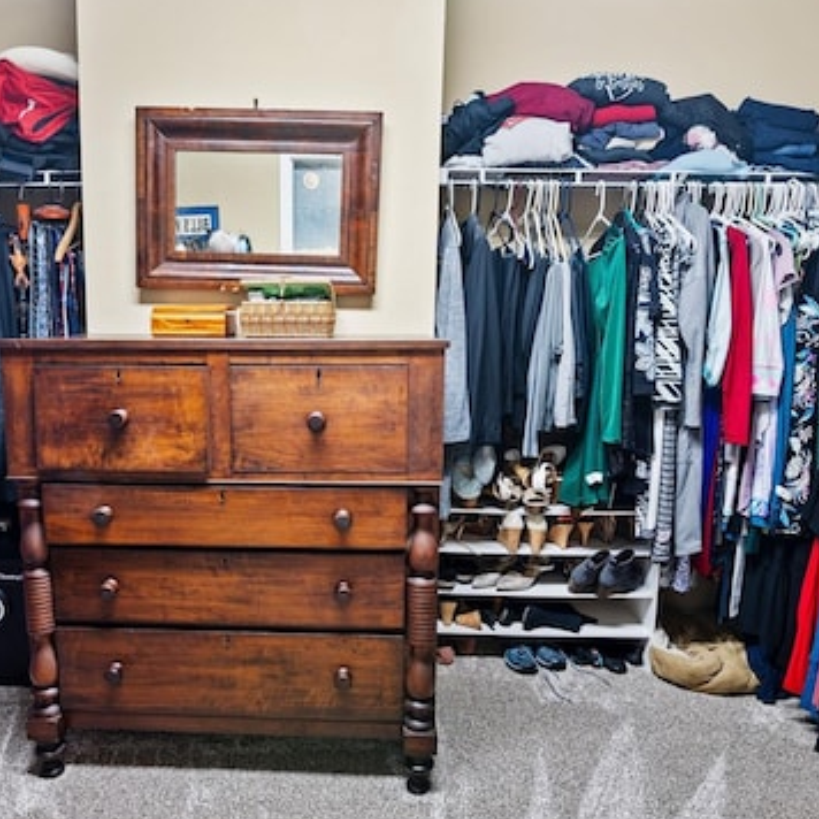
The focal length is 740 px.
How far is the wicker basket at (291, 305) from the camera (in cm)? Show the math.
Edge pixels: (235, 310), (336, 309)
True size across the view ≈ 25.4 cm
Size in pixels = √((336 − 235)² + (310 − 309)²) = 101 px
Depth = focal length × true size ÷ size in pixels = 740 × 25.4 ÷ 101 = 186.1 cm
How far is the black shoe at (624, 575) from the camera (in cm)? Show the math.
Edge pixels: (599, 572), (645, 572)
True size across the view ≈ 14.8 cm
Size in pixels = 645 − 599 = 46 px
Depth = focal length × true size ÷ size in pixels = 740 × 14.8 ÷ 46 = 238.1 cm
